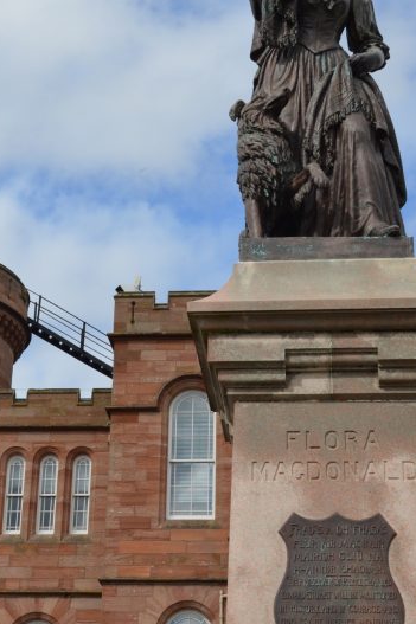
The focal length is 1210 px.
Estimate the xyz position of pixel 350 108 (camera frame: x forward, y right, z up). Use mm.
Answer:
(7296, 863, 1235)

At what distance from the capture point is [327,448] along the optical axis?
245 inches

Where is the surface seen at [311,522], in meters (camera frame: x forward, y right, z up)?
(6.07, 0.51, -1.04)

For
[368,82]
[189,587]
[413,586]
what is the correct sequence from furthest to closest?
[189,587] > [368,82] > [413,586]

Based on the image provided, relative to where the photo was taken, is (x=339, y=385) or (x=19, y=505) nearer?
(x=339, y=385)

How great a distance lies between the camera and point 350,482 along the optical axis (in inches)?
242

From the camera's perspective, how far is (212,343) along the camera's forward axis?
634cm

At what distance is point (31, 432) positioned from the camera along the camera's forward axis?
30254mm

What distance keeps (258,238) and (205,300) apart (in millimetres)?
589

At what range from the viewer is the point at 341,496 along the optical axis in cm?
611

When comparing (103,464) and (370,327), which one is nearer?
(370,327)

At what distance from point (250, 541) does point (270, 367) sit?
0.88 meters

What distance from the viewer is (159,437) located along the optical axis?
90.2ft

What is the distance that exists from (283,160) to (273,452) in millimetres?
1859

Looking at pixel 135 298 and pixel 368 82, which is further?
pixel 135 298

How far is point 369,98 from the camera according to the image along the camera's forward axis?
747 cm

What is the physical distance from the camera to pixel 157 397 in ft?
91.1

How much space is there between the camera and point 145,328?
28.3m

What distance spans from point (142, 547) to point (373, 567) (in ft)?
69.6

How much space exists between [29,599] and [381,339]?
24.0 metres

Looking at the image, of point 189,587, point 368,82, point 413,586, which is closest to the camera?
point 413,586

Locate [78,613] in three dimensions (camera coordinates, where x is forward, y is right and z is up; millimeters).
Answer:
(28770, -3030, -7050)

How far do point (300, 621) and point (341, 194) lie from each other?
254 cm
